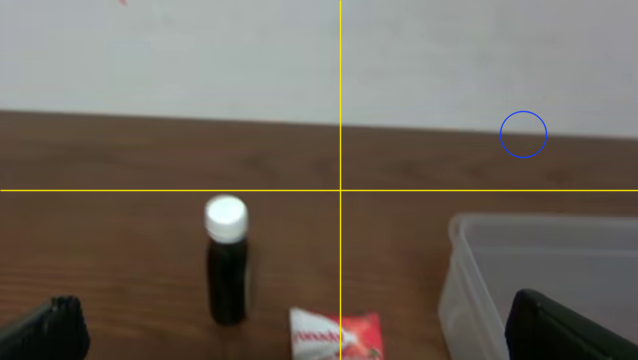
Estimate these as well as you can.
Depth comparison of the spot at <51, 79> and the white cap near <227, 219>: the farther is the spot at <51, 79>.
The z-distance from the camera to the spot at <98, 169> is 52.1 cm.
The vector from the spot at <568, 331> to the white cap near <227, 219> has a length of 25.9 cm.
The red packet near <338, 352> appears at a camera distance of 32.7 cm.
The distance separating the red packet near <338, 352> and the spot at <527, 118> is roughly 48.8 cm.
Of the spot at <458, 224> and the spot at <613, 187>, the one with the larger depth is the spot at <613, 187>.
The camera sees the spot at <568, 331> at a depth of 8.0 cm.
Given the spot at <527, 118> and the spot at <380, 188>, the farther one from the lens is the spot at <527, 118>.
